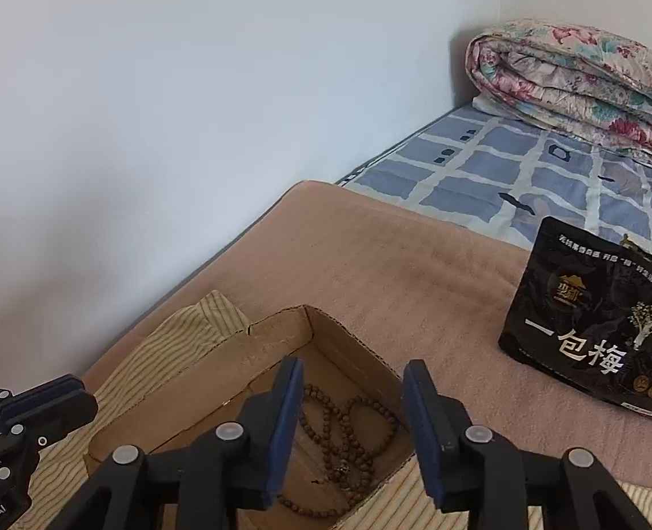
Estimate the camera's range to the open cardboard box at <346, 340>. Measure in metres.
0.292
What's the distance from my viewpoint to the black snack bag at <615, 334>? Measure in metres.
0.228
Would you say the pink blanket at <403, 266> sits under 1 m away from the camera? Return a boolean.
true
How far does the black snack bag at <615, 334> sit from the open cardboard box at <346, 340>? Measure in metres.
0.245
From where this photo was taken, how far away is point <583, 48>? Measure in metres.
0.566
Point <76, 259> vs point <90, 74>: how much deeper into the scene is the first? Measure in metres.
0.072
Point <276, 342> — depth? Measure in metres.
0.326
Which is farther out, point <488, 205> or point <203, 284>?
point <488, 205>
